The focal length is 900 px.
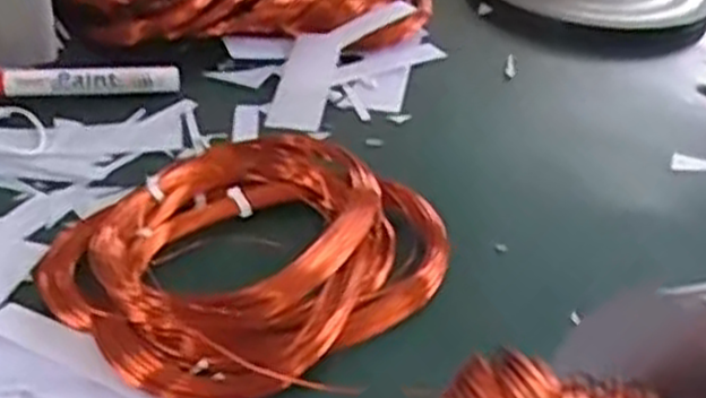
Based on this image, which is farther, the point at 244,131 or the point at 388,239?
the point at 244,131

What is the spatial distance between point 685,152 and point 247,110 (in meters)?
0.270

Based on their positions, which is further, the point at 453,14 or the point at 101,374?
the point at 453,14

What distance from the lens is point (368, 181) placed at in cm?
47.4

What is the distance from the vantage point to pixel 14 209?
45.7 centimetres

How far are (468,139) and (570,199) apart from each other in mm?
85

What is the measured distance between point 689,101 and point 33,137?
0.424 metres

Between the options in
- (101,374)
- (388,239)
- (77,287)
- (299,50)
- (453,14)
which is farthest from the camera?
(453,14)

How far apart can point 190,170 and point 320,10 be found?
0.230 meters

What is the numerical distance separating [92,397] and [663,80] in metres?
0.456

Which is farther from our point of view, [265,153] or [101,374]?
[265,153]

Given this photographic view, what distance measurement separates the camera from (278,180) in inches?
18.10

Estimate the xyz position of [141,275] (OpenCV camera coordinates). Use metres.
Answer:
(-0.093, 0.034, 0.397)

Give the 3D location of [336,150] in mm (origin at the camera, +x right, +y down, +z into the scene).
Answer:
(-9, -26, 488)

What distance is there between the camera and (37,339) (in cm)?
37.7

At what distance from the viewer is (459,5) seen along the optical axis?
28.41 inches

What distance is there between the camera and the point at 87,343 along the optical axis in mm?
375

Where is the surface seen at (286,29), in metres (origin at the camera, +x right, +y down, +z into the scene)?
(-0.047, -0.120, 0.640)

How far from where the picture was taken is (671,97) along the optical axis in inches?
23.98

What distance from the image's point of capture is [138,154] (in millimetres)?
504

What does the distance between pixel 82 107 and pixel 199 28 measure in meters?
0.120

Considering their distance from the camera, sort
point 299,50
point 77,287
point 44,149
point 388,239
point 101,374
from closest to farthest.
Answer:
point 101,374 → point 77,287 → point 388,239 → point 44,149 → point 299,50

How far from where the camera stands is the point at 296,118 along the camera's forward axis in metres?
0.549
